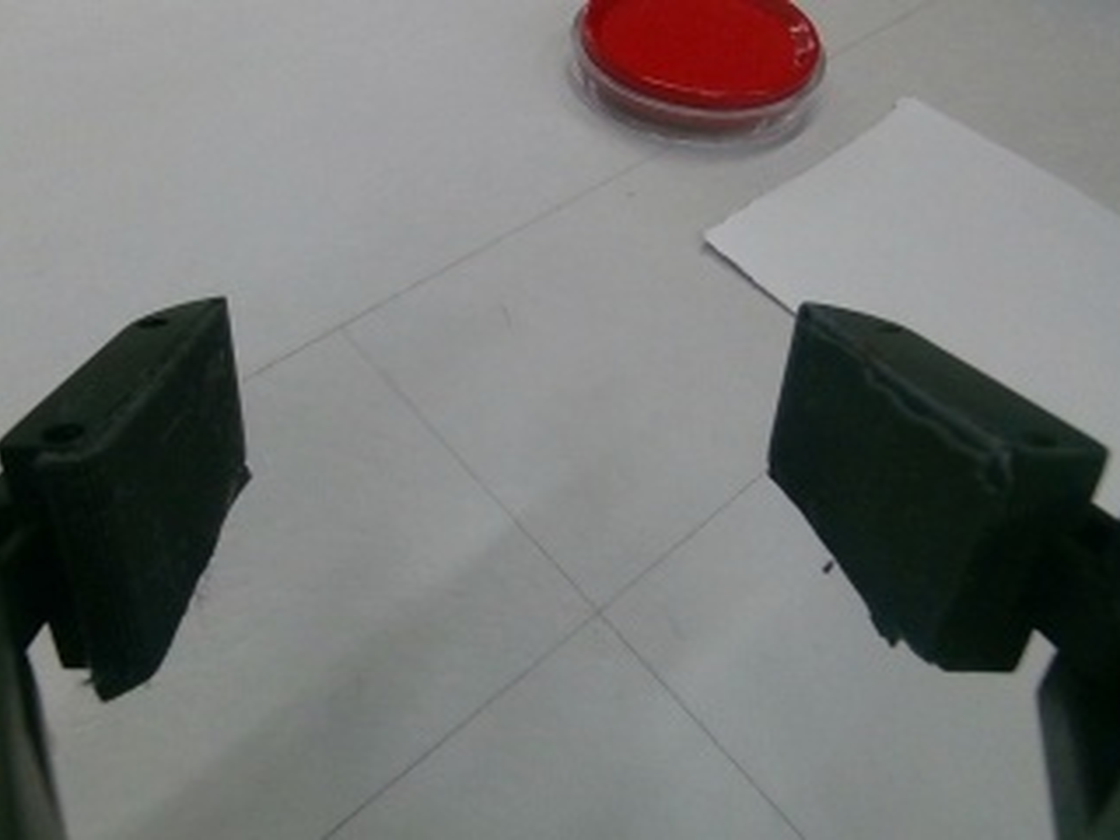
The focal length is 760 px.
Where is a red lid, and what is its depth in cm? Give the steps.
Location: (708, 54)
Endpoints: (589, 54), (820, 54)
Apparent size = 820 - 589 = 231 px
Real size ≈ 7.4 cm
Depth = focal length * real size / apparent size = 760 * 7.4 / 231 = 24.3 cm
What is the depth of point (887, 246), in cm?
20.9
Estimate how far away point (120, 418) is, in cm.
7.7
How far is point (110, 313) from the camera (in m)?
0.189
